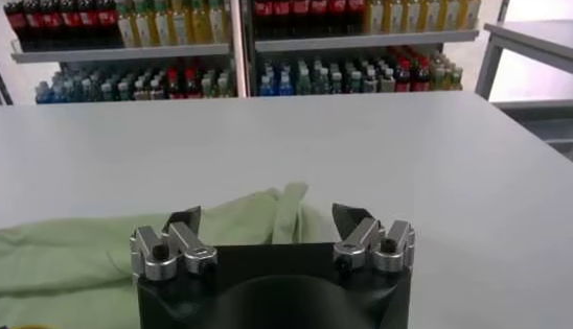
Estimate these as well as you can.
**The spot at (38, 230) — depth?**
I'd estimate 320 millimetres.

**For this image, determine the depth of the clothes at (63, 258).**
Somewhere near 295 millimetres.

**Please report the distance between the lens and the spot at (483, 257).**
293 millimetres from the camera.

**Could you work out the distance between the spot at (483, 257) and the clothes at (63, 258)?**
I get 363 millimetres.

